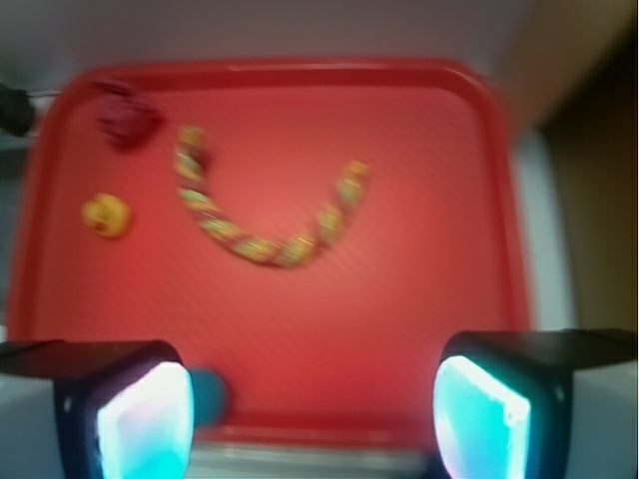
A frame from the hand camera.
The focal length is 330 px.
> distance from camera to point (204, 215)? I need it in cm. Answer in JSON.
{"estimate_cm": 26.6}
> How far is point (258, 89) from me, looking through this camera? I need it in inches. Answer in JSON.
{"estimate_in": 11.7}
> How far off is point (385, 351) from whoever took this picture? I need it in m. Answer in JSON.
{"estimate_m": 0.247}
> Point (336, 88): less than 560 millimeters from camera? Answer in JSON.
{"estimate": true}
